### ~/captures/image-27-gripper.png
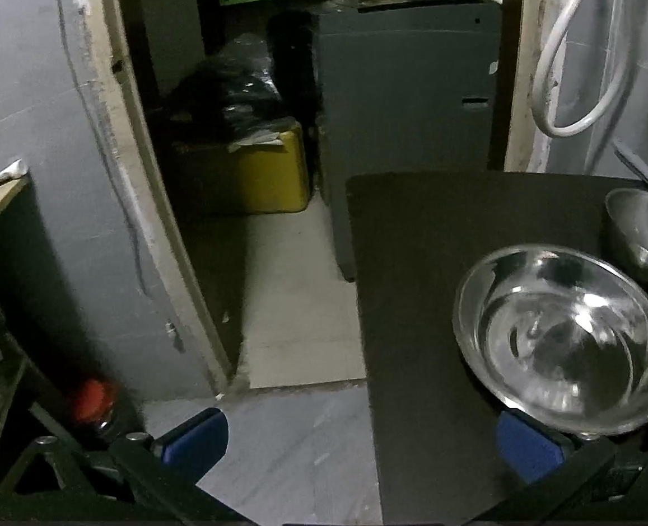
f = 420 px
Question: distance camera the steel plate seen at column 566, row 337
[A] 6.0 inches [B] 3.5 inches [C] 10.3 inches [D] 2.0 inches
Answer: [C]

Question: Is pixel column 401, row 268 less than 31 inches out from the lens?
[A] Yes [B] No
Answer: [A]

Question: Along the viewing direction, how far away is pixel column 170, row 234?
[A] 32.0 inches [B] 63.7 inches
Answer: [A]

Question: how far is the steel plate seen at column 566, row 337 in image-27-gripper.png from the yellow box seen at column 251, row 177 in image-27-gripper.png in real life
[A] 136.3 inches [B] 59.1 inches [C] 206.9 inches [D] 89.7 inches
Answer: [B]

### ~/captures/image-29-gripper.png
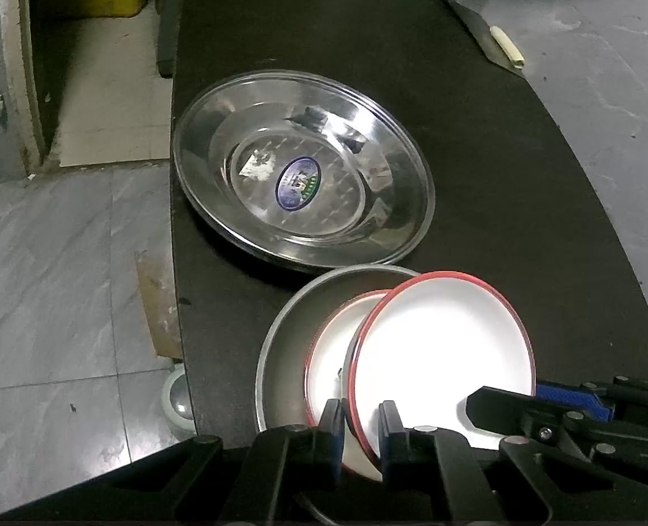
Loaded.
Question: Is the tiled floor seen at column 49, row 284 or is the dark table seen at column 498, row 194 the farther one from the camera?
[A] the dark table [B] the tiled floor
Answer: [B]

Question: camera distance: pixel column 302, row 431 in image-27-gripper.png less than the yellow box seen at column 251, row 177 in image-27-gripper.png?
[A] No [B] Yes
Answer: [B]

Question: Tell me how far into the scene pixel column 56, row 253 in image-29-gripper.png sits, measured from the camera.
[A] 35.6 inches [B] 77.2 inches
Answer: [A]

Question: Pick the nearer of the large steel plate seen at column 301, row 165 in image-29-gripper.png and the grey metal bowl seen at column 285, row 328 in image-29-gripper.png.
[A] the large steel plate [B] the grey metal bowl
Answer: [B]

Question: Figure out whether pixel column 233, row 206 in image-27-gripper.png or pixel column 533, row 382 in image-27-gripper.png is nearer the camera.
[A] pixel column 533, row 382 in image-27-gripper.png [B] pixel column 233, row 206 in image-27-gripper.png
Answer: [A]

